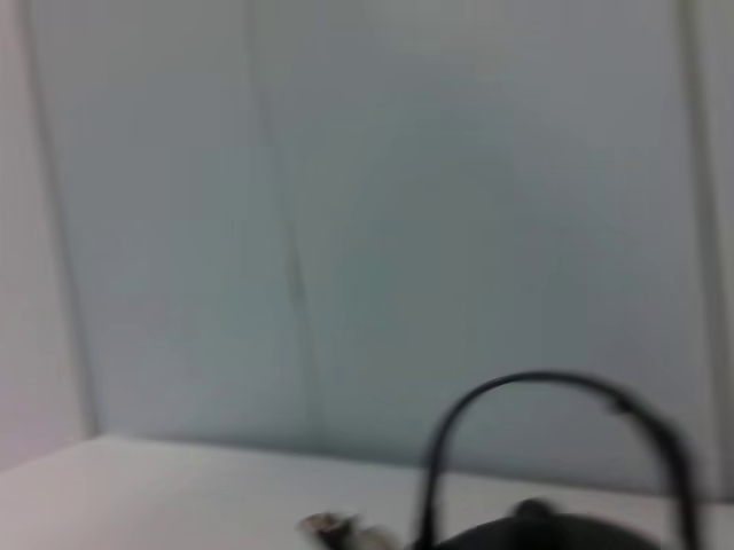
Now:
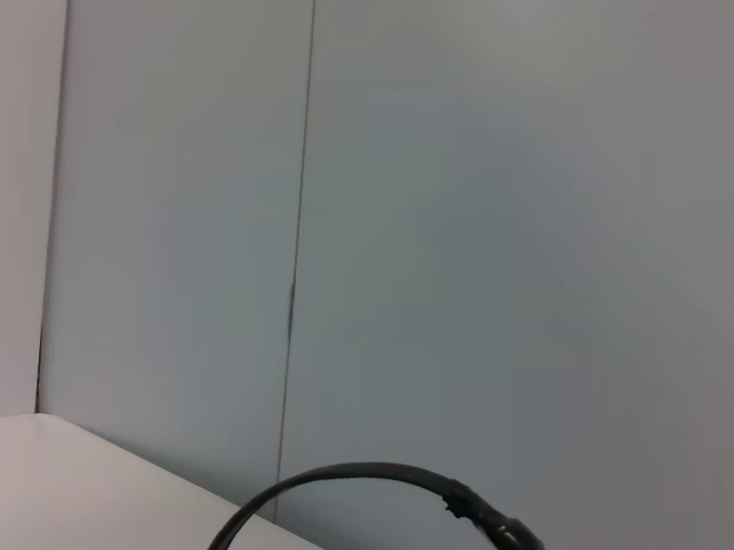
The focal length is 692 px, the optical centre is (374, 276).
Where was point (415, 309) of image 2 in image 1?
[388, 247]
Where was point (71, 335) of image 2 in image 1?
[102, 359]
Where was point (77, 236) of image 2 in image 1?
[82, 272]
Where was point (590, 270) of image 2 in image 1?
[514, 174]
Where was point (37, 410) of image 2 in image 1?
[91, 434]
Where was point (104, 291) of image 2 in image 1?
[121, 312]
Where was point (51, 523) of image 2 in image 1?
[139, 503]
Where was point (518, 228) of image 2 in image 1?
[451, 156]
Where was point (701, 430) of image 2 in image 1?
[628, 271]
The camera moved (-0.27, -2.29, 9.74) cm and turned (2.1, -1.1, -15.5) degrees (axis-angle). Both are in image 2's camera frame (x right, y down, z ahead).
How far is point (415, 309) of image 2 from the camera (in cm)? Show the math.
In image 1: (388, 247)
Lens distortion: small
Corrected for the turn = (388, 247) rotated by (-2.1, 1.1, 15.5) degrees = (405, 279)
Shift in y = 279 - 309 = -30 px
Pixels from centre = 279 - 276 = 3 px
Depth = (focal length × move down - pixels from centre × move ahead) / shift = (692 × (-2.29) - 3 × 9.74) / (-30) = (-1584.68 - 29.22) / (-30) = -1613.9 / (-30) = 53.8 cm
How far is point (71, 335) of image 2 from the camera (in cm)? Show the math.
In image 1: (102, 359)
Lens distortion: small
Corrected for the turn = (102, 359) rotated by (-2.1, 1.1, 15.5) degrees = (101, 310)
Shift in x = 101 - 71 = 30 px
Pixels from centre = 101 - 374 = -273 px
Depth = (focal length × move right - pixels from centre × move ahead) / shift = (692 × (-0.27) - (-273) × 9.74) / 30 = (-186.84 - (-2659.02)) / 30 = 2472.18 / 30 = 82.4 cm
